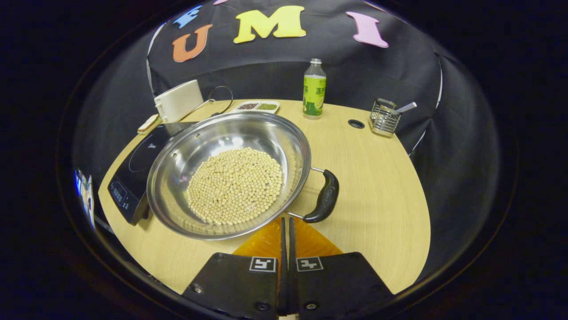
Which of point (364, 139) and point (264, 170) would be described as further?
point (364, 139)

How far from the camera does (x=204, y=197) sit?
208 mm

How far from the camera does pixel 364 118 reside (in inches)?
16.73

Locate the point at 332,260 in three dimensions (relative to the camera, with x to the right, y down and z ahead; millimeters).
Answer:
(28, 65, 63)

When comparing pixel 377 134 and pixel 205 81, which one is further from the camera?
pixel 205 81

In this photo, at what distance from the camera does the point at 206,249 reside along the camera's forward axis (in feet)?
0.495

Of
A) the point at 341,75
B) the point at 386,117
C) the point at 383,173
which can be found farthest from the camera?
the point at 341,75

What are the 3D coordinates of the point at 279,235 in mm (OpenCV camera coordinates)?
(-5, 68, 106)

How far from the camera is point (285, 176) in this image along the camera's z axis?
22.9 cm

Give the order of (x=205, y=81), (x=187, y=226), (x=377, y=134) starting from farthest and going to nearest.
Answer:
1. (x=205, y=81)
2. (x=377, y=134)
3. (x=187, y=226)

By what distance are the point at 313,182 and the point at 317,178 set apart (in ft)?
0.043

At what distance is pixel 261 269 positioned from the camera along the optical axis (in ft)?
0.184

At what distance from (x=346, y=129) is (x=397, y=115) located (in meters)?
0.165

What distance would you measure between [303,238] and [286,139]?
18.1cm

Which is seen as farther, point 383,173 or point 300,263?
point 383,173

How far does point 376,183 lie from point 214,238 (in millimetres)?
272

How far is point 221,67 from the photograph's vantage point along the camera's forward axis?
1.715 feet

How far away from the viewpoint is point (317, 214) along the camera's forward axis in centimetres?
13.3

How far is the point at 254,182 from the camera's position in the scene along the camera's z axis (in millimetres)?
228

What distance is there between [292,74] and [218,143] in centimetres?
51.8

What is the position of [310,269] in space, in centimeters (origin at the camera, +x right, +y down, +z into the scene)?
(1.4, 6.6, 5.7)

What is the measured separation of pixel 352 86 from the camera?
20.36 inches

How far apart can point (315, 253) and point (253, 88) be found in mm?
754
